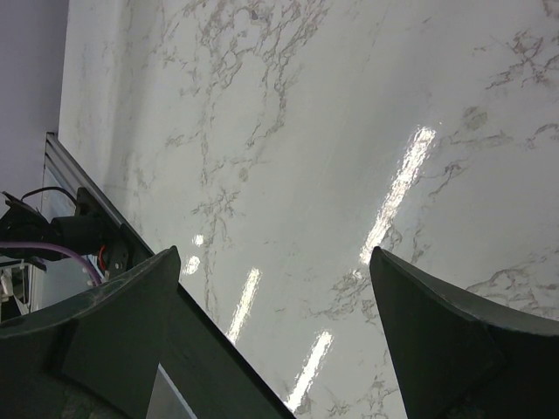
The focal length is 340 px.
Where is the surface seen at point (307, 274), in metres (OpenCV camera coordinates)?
(0.024, 0.053, 0.283)

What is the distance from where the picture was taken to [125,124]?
0.472 m

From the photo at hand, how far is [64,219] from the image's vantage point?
0.492 meters

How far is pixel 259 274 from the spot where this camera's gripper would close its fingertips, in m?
0.176

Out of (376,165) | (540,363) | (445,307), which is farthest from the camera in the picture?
(376,165)

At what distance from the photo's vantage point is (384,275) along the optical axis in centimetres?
13.2

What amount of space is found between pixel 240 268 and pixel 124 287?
23.9 centimetres

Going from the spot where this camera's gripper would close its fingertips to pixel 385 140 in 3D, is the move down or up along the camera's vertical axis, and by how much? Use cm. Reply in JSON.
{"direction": "up", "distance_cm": 6.8}

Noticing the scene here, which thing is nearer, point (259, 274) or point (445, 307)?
point (445, 307)

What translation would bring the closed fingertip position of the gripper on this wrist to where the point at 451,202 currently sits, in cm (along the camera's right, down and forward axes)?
(10.7, -2.5, 5.6)

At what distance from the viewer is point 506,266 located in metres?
0.189

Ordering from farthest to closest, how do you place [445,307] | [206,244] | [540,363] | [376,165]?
[206,244]
[376,165]
[445,307]
[540,363]

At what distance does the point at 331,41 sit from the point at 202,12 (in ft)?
0.552

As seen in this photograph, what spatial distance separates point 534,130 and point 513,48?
4.5cm

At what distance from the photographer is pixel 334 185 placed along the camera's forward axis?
0.846 feet

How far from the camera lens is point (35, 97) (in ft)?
2.160

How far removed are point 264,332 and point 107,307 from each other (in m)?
0.252

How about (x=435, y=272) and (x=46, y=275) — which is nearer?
(x=435, y=272)

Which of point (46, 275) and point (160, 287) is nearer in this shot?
point (160, 287)

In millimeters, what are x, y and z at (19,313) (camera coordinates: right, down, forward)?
(-777, 312, 1016)

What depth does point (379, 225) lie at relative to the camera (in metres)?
0.237

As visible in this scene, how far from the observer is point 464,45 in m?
0.194

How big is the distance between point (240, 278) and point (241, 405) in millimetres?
134

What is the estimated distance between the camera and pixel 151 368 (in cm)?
11.8

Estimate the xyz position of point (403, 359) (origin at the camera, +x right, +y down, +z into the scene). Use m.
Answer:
(0.042, 0.050, 0.113)

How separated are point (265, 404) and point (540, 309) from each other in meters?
0.251

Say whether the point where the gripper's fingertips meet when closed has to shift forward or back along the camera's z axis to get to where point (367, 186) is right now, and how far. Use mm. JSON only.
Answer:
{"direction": "forward", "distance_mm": 91}
